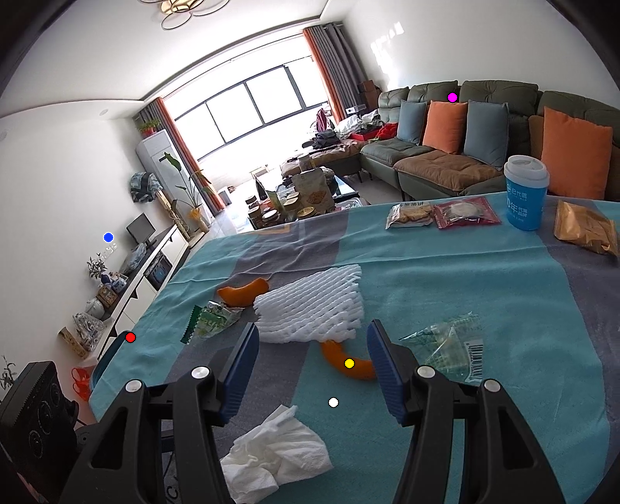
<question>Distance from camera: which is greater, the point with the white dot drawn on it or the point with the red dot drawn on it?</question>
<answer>The point with the red dot drawn on it.</answer>
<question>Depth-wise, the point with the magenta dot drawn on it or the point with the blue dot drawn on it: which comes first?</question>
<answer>The point with the magenta dot drawn on it.</answer>
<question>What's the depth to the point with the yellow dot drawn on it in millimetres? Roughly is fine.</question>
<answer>159 mm.</answer>
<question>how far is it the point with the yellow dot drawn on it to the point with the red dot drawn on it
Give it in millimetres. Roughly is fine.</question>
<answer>395 mm.</answer>
